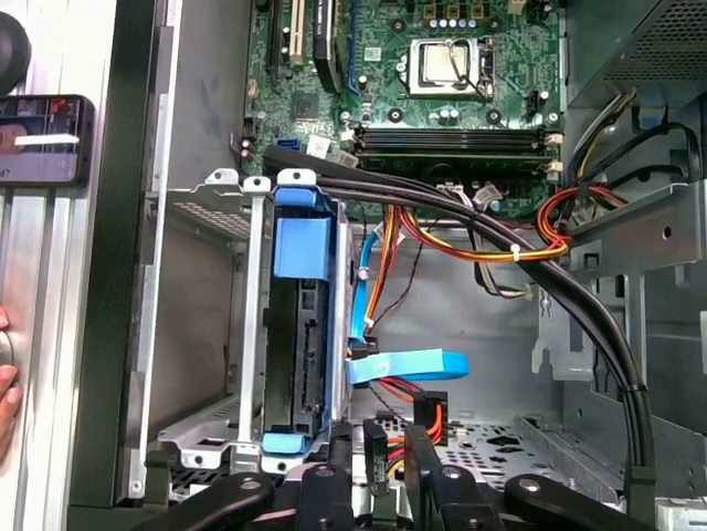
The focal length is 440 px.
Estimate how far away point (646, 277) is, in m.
0.221
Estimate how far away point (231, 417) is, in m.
0.231
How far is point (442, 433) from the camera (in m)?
0.188
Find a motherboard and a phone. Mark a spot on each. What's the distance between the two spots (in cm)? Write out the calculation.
Motherboard: at (433, 91), depth ≈ 33.2 cm
Phone: at (45, 129), depth ≈ 36.4 cm
Difference in the image plane ≈ 32.1 cm
Depth difference = 36.4 - 33.2 = 3.2 cm
Straight-line distance = sqrt(difference in the image plane^2 + depth difference^2) = sqrt(32.1^2 + 3.2^2) = 32.3 cm
